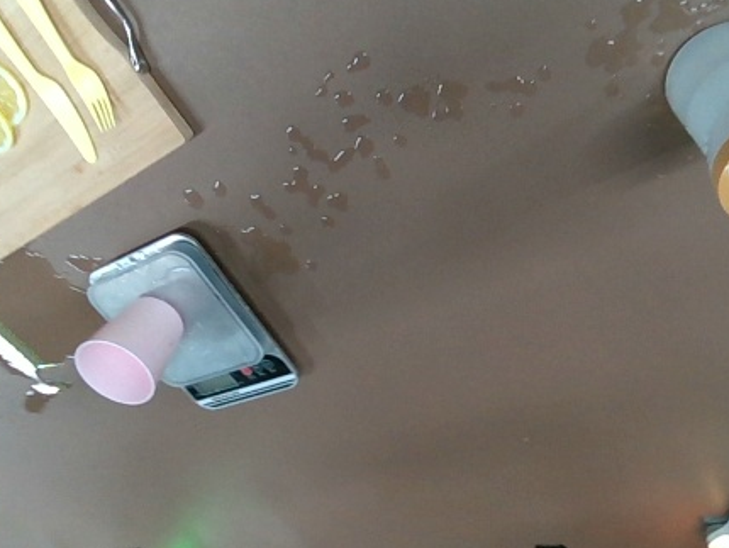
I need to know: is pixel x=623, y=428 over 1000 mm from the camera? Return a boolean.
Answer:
false
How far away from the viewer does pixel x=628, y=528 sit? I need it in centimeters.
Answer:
Pixel x=628, y=528 sits about 73.6 cm away.
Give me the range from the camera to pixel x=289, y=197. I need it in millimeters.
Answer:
Approximately 587 mm.
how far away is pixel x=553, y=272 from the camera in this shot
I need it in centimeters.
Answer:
Roughly 56.4 cm.
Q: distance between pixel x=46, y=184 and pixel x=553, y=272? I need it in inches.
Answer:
Approximately 18.5 in.
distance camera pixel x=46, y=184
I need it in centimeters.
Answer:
62.3 cm, roughly.
